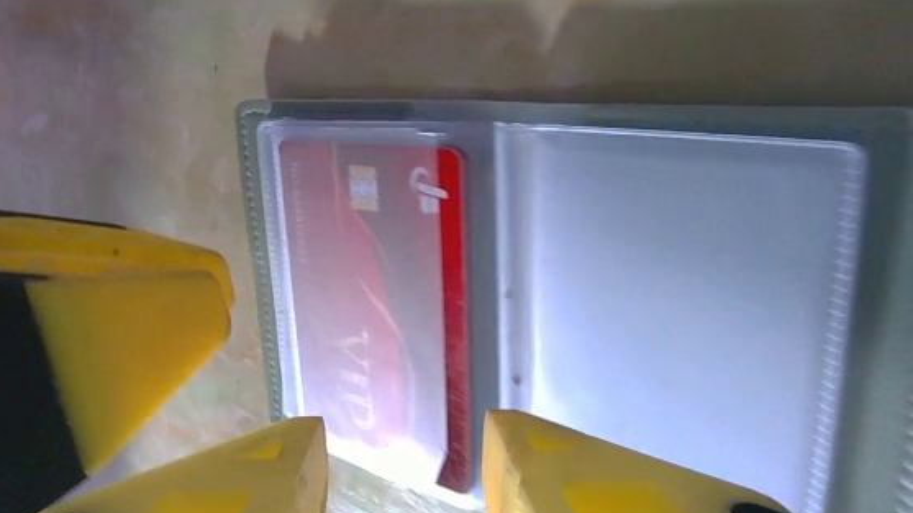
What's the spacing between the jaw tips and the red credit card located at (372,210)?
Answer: The gap between the jaw tips and the red credit card located at (372,210) is about 68 millimeters.
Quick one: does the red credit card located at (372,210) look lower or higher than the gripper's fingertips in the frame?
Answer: The red credit card located at (372,210) is higher in the frame.
